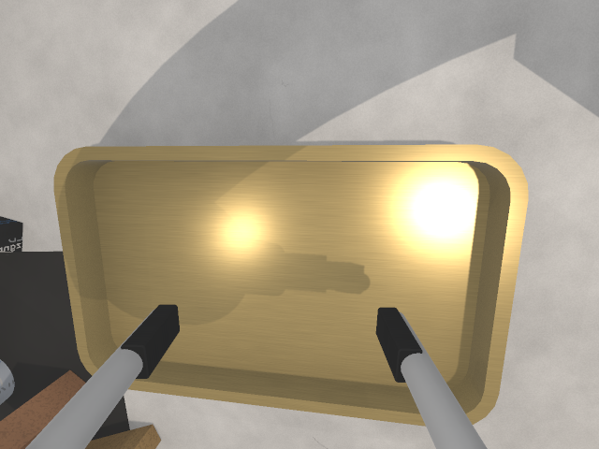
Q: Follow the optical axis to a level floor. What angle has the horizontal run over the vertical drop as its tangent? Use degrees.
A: 14
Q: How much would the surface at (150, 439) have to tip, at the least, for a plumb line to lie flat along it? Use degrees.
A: 0
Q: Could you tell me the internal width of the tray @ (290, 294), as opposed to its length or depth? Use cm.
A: 14.1
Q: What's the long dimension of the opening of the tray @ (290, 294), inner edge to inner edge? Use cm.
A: 24.1
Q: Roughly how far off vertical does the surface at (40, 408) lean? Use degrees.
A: 0
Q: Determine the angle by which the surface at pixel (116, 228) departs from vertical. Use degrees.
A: 90
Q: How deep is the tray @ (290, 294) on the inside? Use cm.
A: 2.1
